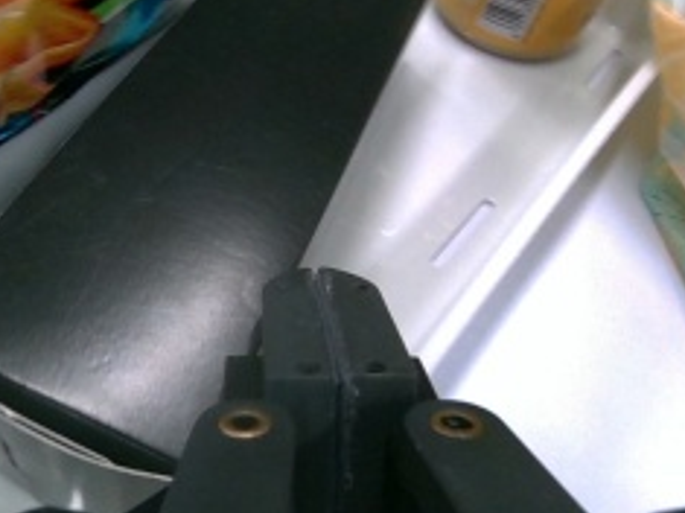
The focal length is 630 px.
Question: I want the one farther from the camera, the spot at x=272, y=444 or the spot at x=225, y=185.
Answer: The spot at x=225, y=185

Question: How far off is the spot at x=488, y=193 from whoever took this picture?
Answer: 0.212 m

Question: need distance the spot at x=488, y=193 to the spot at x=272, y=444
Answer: 0.160 m

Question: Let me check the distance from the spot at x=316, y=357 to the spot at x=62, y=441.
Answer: 0.035 m

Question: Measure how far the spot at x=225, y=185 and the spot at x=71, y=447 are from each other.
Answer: 0.049 m

